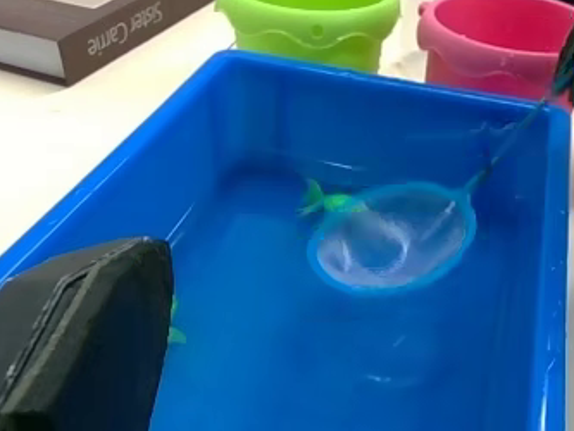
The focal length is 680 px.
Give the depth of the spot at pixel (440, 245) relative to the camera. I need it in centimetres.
It's 32.6cm away.
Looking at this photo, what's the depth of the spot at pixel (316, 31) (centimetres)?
The camera is 39.1cm from the spot at pixel (316, 31).
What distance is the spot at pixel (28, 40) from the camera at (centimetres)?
The depth is 52.1cm.
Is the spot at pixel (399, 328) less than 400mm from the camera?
Yes.
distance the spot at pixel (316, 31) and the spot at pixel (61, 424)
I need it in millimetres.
I get 354mm.
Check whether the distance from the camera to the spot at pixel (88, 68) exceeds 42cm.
Yes.
